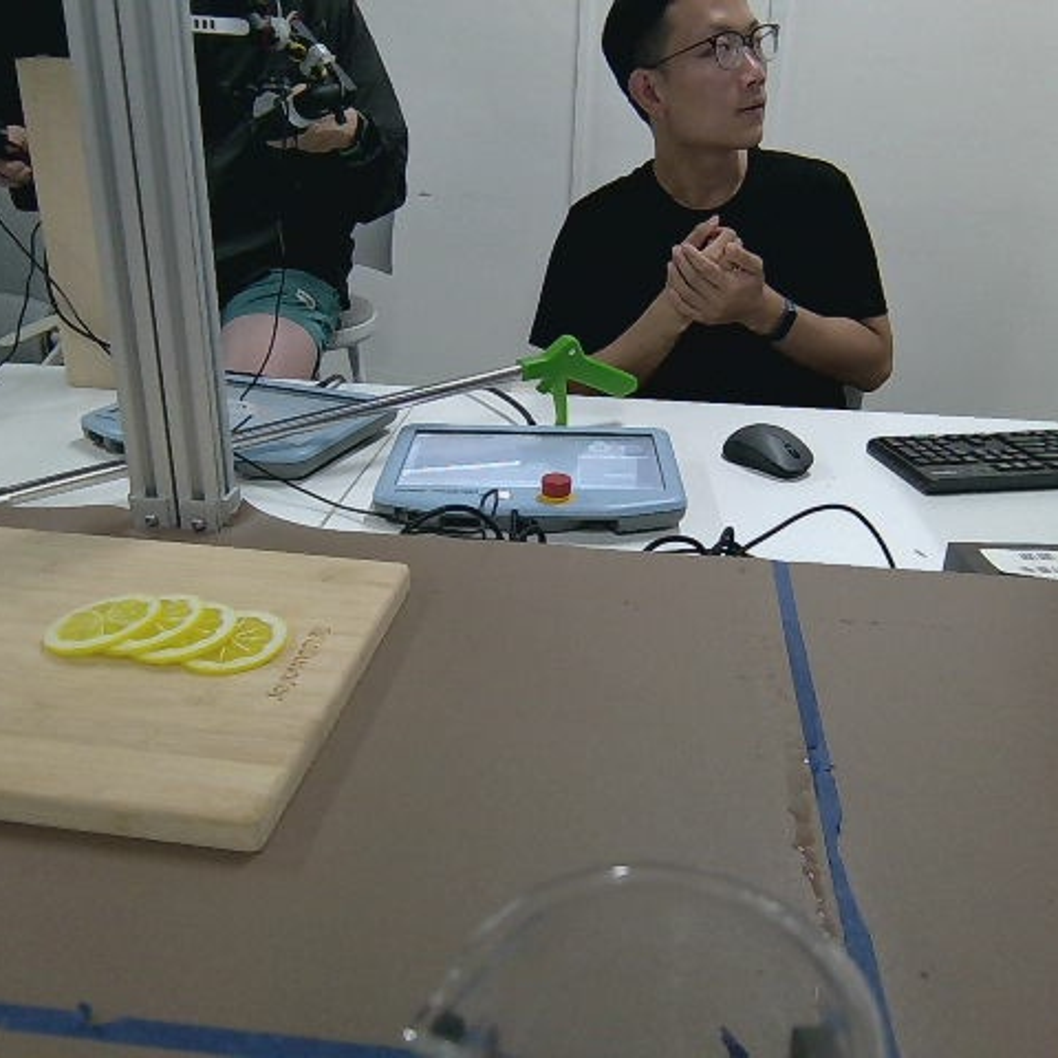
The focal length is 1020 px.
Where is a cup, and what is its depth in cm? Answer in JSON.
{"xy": [646, 959], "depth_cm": 37.6}
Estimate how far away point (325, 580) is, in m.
0.602
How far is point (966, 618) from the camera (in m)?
0.621
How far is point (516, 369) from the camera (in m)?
1.154
